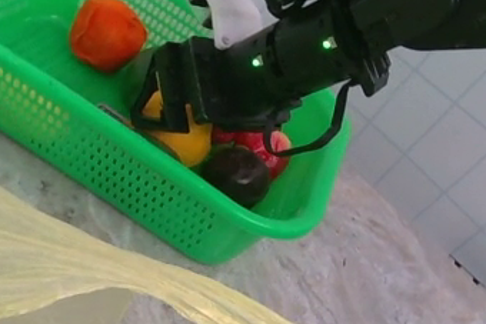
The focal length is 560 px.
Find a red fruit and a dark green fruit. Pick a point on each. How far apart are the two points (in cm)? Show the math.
Red fruit: at (272, 163), depth ≈ 53.9 cm
Dark green fruit: at (233, 170), depth ≈ 49.5 cm
Offset across the image ≈ 4.2 cm
Depth offset = 53.9 − 49.5 = 4.4 cm
Straight-line distance = √(offset across the image² + depth offset²) = √(4.2² + 4.4²) = 6.1 cm
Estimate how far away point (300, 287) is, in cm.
51.9
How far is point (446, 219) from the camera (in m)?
0.736
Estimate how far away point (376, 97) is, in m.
0.733
